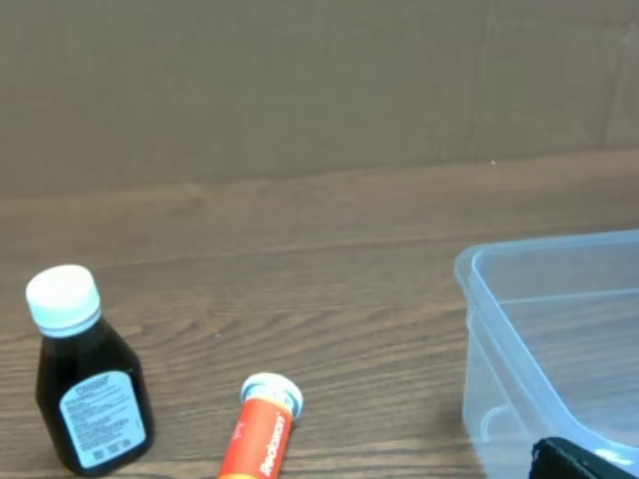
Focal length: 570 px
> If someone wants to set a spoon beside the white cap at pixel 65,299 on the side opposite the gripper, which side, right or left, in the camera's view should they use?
left
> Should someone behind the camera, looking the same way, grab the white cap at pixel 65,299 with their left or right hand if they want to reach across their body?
right
